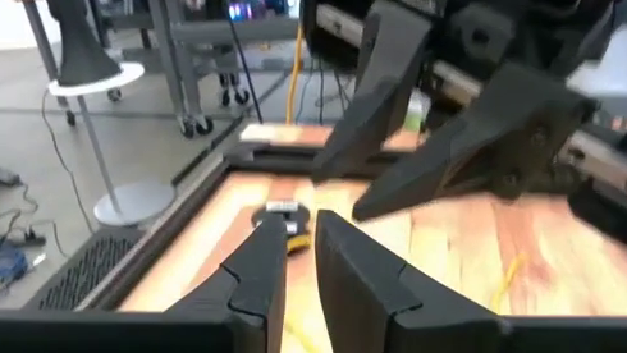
**What is the remaining forward travel for the fingers to reach the small black reel @ (297,218)? Roughly is fine.**
Roughly 12 inches ahead of the tips.

